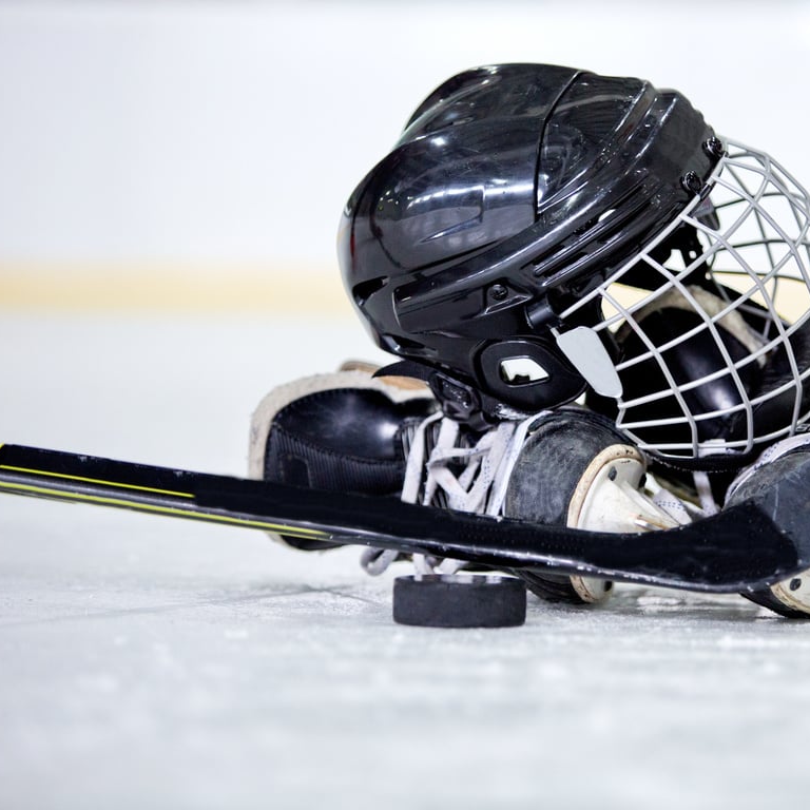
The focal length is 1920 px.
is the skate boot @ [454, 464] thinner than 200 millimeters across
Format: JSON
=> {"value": true}
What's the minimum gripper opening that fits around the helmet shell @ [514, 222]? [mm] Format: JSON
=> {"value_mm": 226}
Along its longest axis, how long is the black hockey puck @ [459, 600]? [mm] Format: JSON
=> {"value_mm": 75}
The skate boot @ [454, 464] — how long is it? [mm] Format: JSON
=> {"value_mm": 280}
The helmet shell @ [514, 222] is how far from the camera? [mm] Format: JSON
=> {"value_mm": 1139}
